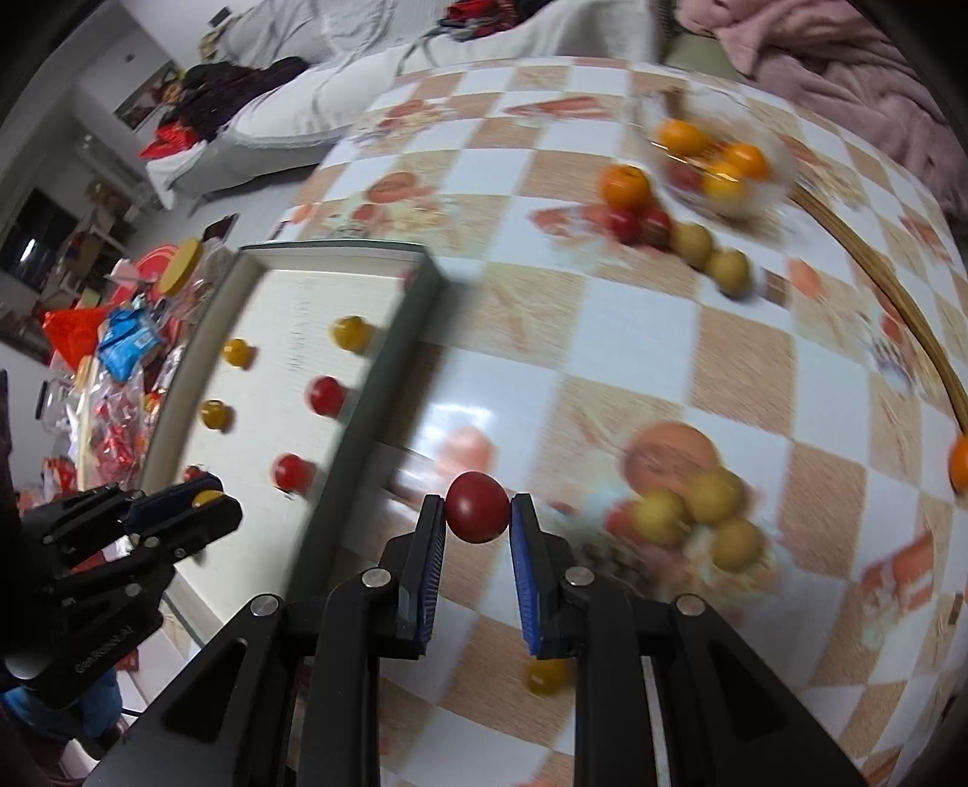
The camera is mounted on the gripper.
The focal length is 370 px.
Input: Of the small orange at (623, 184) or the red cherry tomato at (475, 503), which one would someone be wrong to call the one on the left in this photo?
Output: the small orange
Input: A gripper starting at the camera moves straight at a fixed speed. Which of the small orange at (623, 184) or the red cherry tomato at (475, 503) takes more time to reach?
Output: the small orange
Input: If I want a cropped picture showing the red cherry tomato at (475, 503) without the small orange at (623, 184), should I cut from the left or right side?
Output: right
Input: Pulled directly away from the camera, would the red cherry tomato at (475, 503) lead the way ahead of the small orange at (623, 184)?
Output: no
